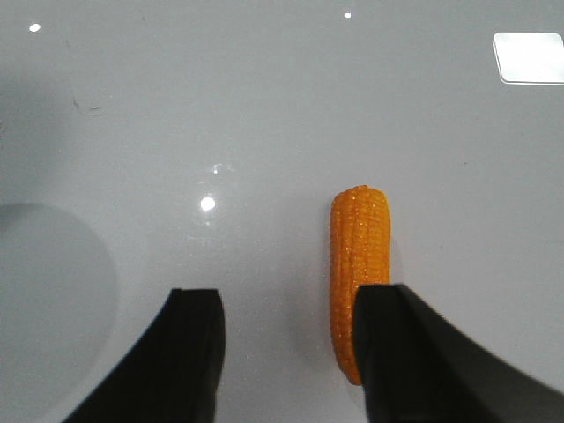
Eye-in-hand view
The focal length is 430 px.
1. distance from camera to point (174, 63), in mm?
453 mm
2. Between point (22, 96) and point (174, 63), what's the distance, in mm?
155 mm
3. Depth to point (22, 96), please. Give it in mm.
440 mm
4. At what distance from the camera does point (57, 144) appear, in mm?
406 mm
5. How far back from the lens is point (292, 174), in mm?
379 mm
